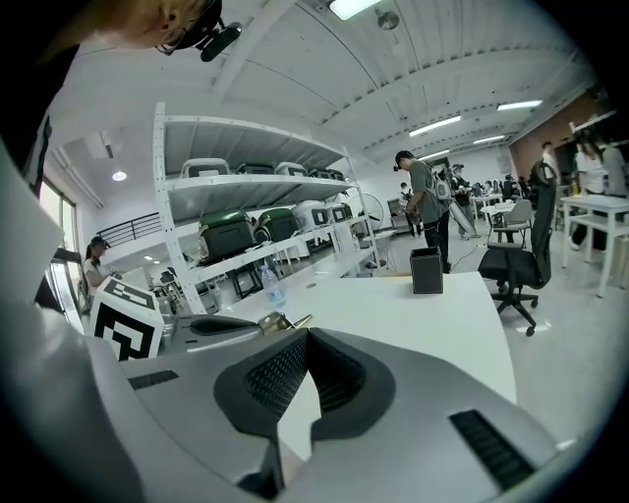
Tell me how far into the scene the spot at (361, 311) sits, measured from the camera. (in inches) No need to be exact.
Approx. 16 in.
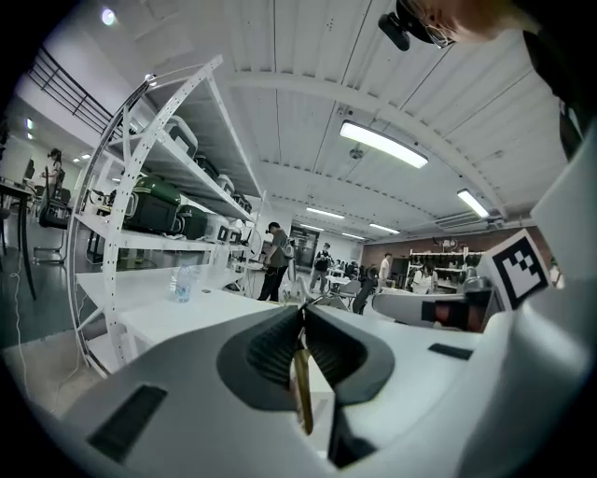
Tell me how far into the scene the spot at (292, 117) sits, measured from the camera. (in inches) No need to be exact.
Approx. 61 in.
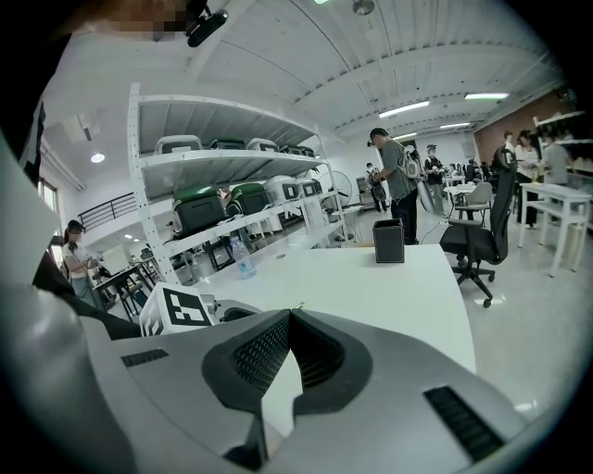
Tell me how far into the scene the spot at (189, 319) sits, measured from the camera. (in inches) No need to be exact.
Approx. 5 in.
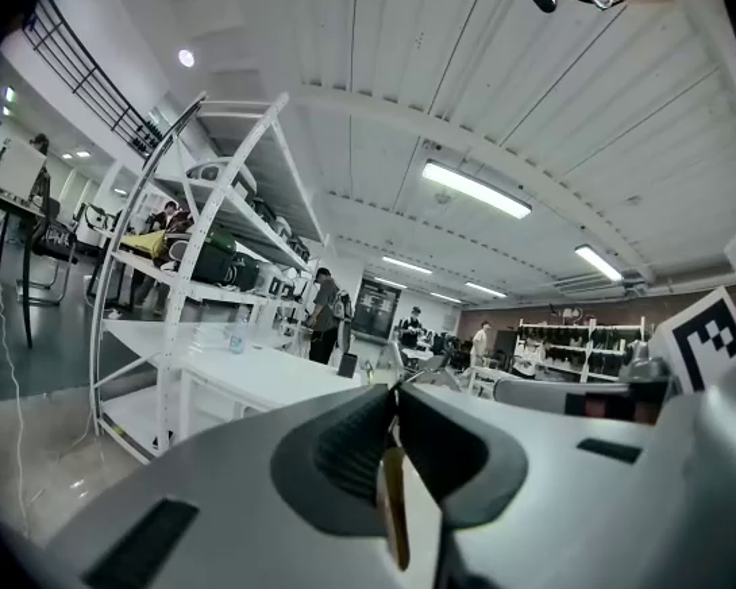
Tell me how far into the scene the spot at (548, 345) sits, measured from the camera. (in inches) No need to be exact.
Approx. 129 in.
